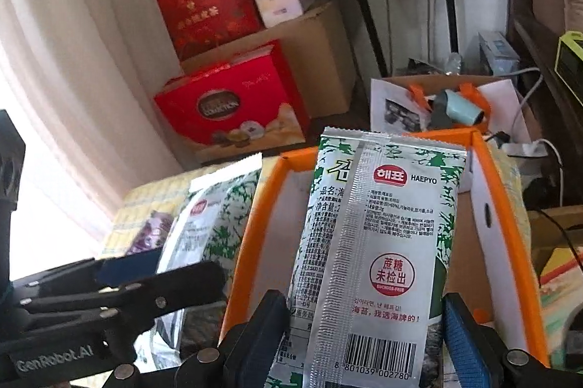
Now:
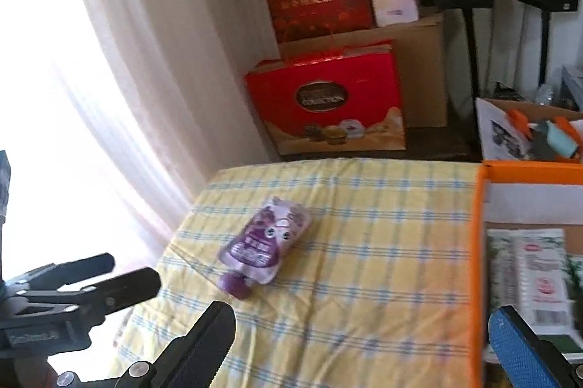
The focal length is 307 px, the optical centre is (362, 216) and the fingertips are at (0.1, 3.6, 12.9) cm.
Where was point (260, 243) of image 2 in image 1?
[142, 251]
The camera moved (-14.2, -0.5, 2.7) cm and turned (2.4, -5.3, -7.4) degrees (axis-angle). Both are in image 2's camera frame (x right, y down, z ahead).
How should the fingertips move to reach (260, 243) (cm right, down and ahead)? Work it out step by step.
Match in image 1: (142, 251)
Lens distortion: too large to triangulate
Depth ≈ 30.4 cm
Right of the camera ≈ -10.5 cm
Down from the camera ≈ 2.8 cm
Offset = (right, down, depth) − fingertips = (-10.5, 2.8, 30.4) − (0.1, 3.6, 12.9) = (-10.6, -0.8, 17.5) cm
Would closing now pinch that exact spot? no
